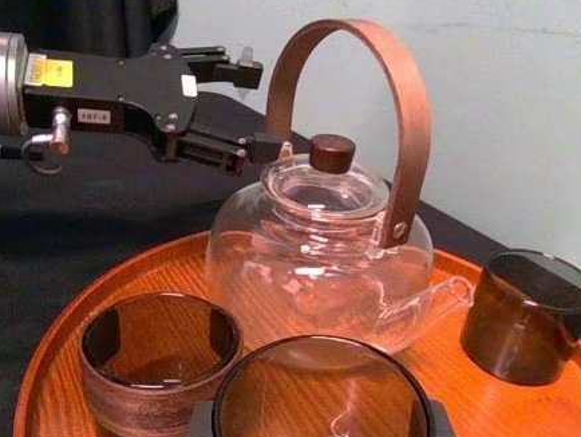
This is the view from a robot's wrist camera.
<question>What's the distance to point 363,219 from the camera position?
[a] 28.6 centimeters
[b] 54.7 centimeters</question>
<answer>[a] 28.6 centimeters</answer>
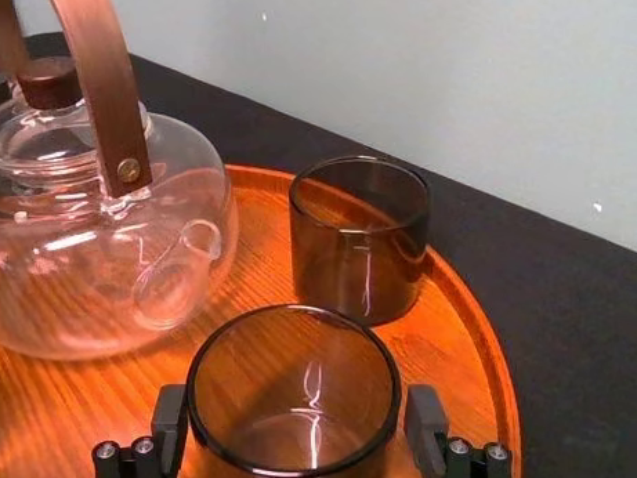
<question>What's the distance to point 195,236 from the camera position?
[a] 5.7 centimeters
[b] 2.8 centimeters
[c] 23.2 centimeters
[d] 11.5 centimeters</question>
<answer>[c] 23.2 centimeters</answer>
